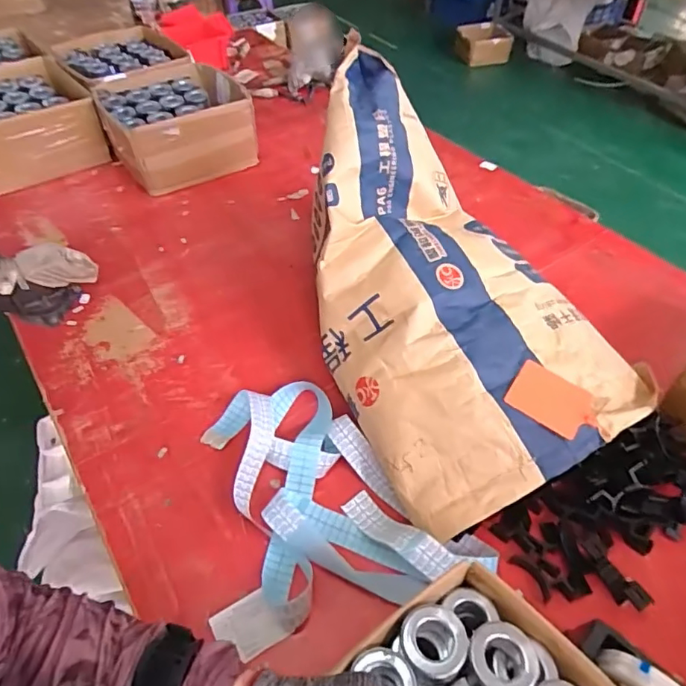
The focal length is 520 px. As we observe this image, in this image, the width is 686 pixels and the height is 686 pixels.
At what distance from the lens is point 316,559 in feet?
2.415

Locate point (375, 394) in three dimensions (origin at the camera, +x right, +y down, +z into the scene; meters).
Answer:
(0.048, 0.075, 0.770)

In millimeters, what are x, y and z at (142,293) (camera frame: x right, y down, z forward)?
(-414, -102, 1081)

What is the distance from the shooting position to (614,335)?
1.024m

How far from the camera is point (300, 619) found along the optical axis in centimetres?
65.4

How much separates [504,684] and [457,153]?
4.303 ft

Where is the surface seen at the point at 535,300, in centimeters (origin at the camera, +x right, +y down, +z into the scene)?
(30.8, -6.8, 83.9)

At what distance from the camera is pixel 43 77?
1.365 metres

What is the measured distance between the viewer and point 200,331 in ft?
3.397

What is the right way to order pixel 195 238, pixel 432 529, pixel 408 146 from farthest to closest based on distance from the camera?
pixel 195 238, pixel 408 146, pixel 432 529

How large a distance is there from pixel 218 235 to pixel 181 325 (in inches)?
10.78

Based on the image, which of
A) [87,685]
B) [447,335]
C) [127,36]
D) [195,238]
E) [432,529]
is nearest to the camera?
[87,685]

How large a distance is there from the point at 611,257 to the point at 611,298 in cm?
13.9

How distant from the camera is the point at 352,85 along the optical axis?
87.3 cm

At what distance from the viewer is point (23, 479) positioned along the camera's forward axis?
158.6 centimetres

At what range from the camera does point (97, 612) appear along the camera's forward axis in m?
0.392

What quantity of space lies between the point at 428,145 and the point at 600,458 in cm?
58.7

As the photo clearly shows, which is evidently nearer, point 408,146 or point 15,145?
point 408,146

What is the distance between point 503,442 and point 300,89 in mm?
1497

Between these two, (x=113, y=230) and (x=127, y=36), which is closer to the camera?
(x=113, y=230)

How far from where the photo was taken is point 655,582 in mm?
733

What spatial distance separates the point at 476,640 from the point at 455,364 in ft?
1.180

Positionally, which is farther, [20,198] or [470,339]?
[20,198]
